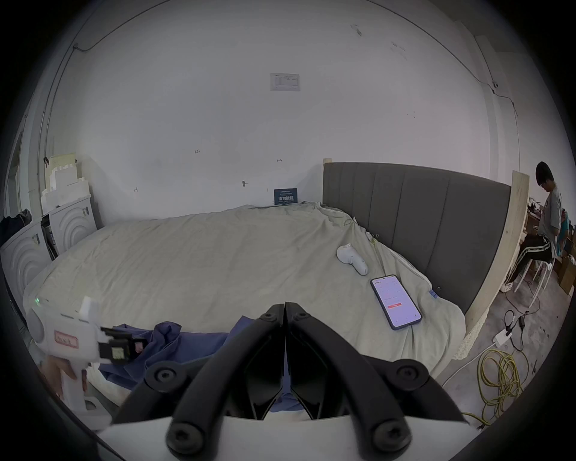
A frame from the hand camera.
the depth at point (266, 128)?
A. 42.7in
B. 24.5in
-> A
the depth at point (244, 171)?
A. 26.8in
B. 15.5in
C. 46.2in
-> C
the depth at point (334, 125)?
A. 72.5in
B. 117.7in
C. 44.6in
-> C
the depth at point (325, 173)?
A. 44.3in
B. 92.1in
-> A
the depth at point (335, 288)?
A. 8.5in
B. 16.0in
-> B
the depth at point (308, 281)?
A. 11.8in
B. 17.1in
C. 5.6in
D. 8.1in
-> B
